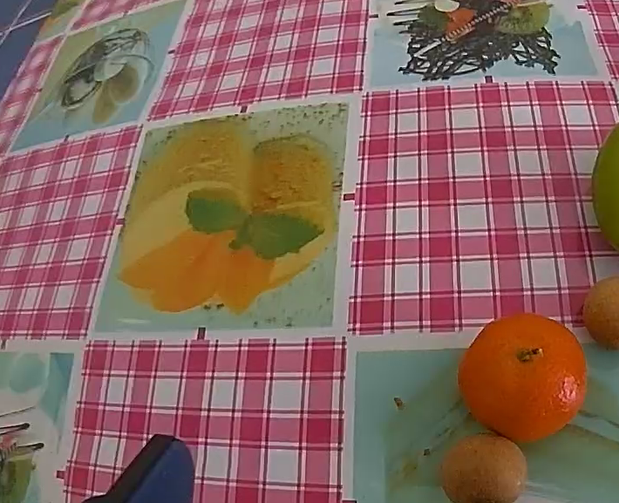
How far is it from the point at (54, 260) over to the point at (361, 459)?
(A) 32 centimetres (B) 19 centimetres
(B) 19 centimetres
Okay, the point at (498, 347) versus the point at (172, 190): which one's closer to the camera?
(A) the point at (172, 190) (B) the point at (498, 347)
(B) the point at (498, 347)
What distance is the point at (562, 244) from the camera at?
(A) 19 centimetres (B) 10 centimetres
(A) 19 centimetres
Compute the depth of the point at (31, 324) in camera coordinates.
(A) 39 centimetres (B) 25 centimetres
(B) 25 centimetres
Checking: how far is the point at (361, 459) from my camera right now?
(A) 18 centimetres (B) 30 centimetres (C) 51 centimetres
(A) 18 centimetres
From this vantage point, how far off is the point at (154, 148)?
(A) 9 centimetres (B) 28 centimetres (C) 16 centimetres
(B) 28 centimetres
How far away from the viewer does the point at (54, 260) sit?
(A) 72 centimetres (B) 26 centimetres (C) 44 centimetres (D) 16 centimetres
(B) 26 centimetres
